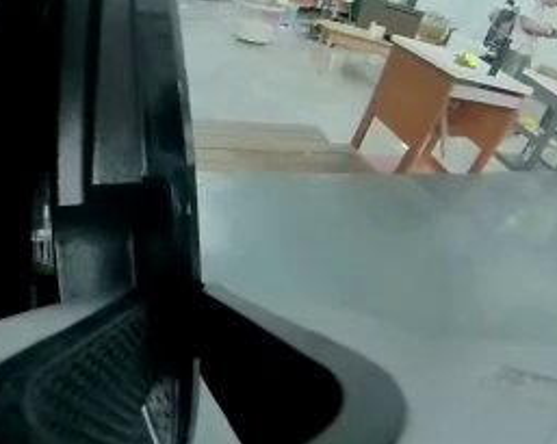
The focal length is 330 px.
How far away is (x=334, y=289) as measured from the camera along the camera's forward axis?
91.8 cm

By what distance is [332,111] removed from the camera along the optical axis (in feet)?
7.931

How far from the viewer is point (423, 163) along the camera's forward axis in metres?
1.931

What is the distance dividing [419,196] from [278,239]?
705 mm

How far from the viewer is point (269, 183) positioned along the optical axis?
1.127m

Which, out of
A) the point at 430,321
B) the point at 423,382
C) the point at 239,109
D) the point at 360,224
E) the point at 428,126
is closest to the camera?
the point at 423,382

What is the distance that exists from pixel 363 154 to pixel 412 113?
38.4cm

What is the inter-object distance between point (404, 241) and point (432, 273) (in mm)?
136

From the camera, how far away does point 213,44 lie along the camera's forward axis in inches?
117.75

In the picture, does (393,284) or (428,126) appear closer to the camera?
(393,284)

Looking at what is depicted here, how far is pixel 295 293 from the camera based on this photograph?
0.867 metres

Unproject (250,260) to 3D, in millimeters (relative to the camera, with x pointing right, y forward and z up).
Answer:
(-71, 882, -103)

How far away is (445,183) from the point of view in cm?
151.6

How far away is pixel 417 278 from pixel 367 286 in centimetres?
19.4

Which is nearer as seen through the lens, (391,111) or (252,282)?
(252,282)

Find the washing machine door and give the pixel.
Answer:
(126, 105)

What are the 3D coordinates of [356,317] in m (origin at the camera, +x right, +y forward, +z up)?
(0.200, 0.882, -0.242)

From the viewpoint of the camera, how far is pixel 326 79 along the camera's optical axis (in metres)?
2.984
